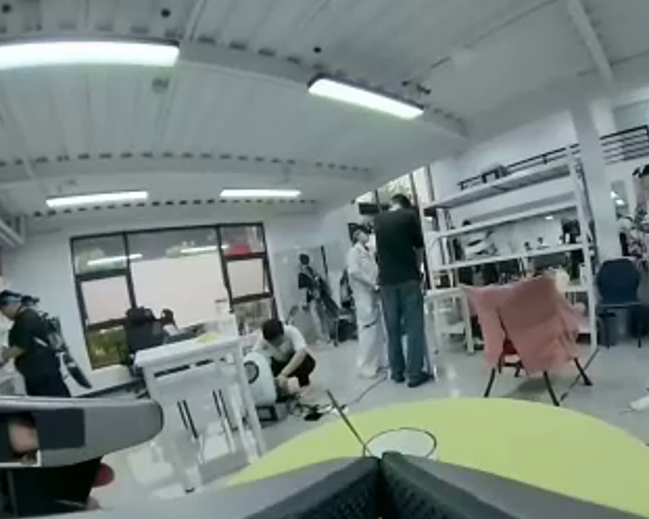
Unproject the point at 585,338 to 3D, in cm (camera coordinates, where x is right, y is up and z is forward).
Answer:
(283.0, -80.9, 266.6)

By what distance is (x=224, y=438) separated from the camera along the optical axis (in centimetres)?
250.1

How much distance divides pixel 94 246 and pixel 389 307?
545.6 cm

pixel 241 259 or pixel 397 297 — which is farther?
pixel 241 259

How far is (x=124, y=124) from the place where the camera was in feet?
10.65

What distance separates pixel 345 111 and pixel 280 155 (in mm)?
1425

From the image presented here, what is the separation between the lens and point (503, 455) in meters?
0.37

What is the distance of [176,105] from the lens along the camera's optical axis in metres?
3.17

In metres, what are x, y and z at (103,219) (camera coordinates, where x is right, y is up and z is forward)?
(-4.031, 0.795, 5.380)

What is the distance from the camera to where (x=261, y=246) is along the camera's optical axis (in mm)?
6170

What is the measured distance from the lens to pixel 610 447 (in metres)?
0.29

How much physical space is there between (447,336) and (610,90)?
3.88 metres

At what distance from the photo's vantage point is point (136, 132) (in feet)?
11.37

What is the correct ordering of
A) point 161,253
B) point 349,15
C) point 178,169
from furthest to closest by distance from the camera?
point 161,253 > point 178,169 > point 349,15

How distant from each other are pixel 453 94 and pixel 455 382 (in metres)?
3.38

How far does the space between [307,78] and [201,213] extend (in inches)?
151.43

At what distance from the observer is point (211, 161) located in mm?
4509

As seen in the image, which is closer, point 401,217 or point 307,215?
point 401,217

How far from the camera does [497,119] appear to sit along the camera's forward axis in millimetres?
3891

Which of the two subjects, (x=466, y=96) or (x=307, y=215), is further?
(x=307, y=215)

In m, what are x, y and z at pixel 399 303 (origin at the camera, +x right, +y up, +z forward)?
(0.690, -0.401, 2.837)

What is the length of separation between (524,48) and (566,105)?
1.09m

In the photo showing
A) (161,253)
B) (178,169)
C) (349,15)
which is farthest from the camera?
(161,253)
